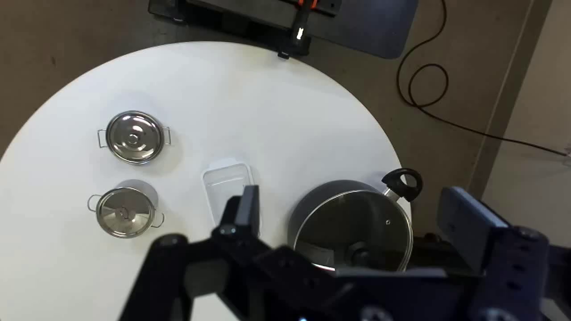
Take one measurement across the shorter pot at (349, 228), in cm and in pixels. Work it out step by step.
True size ≈ 22.4 cm
Edge pixels: (290, 218), (409, 219)
Size in the image = √((409 - 290)² + (219 - 218)²) = 119 px
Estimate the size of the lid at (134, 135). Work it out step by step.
True size ≈ 9.0 cm
Edge pixels: (126, 161), (143, 113)
Size in the image = √((143 - 126)² + (161 - 113)²) = 51 px
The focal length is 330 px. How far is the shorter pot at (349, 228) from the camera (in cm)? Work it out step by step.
Distance from the camera = focal length · true size / size in the image = 330 · 22.4 / 119 = 62.1 cm
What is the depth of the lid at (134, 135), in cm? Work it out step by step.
Distance from the camera = focal length · true size / size in the image = 330 · 9.0 / 51 = 58.2 cm
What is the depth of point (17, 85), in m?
1.332
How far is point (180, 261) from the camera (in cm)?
9.9
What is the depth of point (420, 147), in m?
1.658
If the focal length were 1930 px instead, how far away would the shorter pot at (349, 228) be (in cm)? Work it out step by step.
Distance from the camera = focal length · true size / size in the image = 1930 · 22.4 / 119 = 363.3 cm
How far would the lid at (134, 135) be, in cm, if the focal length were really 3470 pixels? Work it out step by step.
Distance from the camera = focal length · true size / size in the image = 3470 · 9.0 / 51 = 612.4 cm
